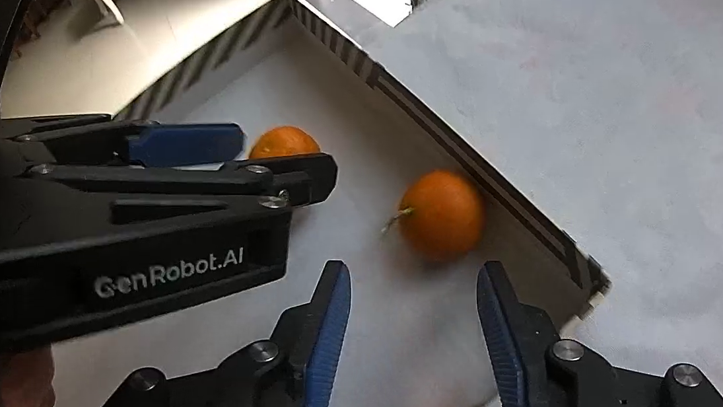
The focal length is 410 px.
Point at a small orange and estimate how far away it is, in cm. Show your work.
Location: (284, 141)
Edge pixels: (254, 144), (313, 138)
Size in the image = sqrt((313 - 254)^2 + (144 - 138)^2) = 59 px
Real size: about 2.6 cm
Distance from the camera = focal length * real size / size in the image = 410 * 2.6 / 59 = 18.1 cm
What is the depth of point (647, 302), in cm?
13.1
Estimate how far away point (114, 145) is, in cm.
12.6
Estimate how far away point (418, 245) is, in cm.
14.0
